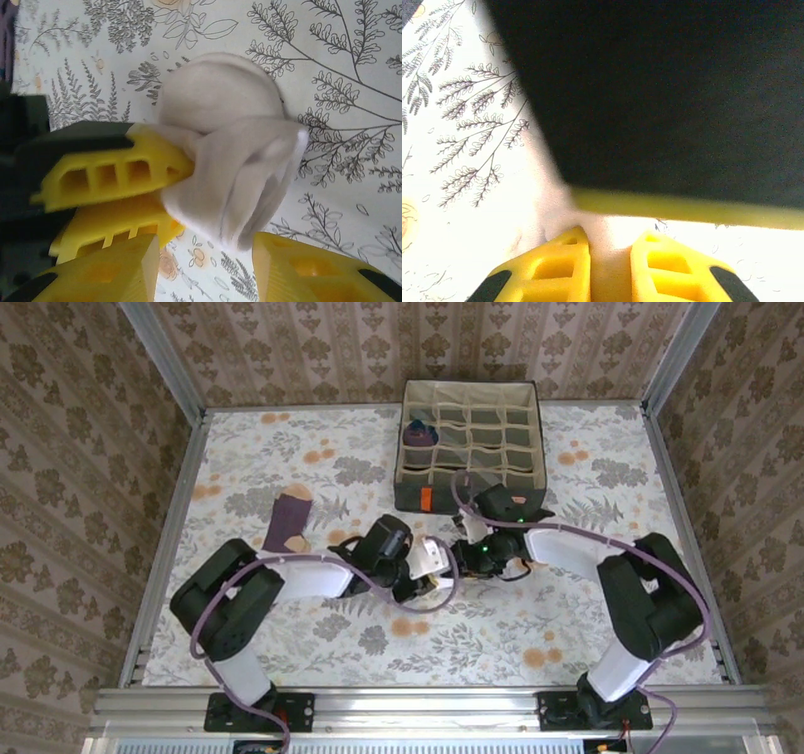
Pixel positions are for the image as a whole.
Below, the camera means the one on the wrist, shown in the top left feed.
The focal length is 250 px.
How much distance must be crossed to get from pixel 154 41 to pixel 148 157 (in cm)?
8.7

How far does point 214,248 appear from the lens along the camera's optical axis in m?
0.156

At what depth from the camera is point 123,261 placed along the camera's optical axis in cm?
7.0

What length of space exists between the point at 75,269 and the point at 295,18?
120 mm

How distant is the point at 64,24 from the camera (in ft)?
0.692

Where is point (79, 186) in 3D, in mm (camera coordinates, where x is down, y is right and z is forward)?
(13, -47, 93)

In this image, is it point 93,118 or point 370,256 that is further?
point 93,118

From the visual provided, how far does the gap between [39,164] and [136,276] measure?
2.01 inches

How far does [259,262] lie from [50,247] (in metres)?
0.077

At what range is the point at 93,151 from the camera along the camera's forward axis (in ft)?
0.299

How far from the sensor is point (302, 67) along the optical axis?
0.104m

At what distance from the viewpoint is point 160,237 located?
0.371 ft

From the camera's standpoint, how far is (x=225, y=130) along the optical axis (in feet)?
0.381

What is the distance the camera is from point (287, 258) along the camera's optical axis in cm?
7.0

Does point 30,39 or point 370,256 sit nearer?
point 370,256

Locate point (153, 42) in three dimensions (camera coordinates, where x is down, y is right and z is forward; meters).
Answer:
(-0.068, -0.031, 0.153)

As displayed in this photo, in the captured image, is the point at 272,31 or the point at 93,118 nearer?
the point at 272,31

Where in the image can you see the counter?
(351,126)
